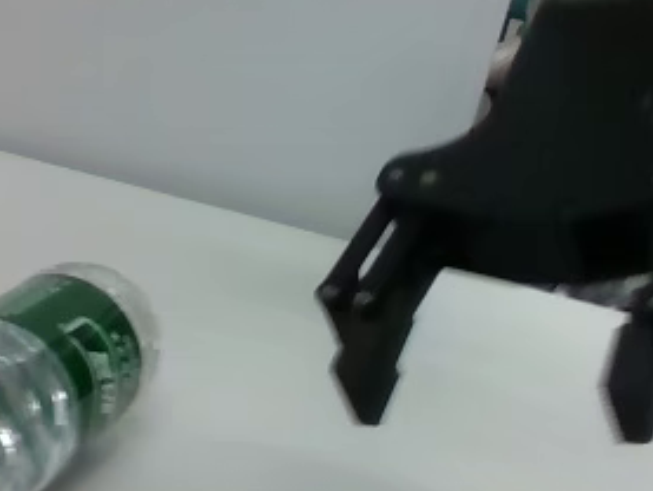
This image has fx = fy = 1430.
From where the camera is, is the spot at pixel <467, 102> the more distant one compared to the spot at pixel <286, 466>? Yes
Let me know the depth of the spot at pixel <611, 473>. 601mm
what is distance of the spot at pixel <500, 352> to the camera 702mm
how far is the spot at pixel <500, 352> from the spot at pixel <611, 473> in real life 114mm
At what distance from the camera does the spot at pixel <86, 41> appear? 814mm
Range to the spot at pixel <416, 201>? 393mm
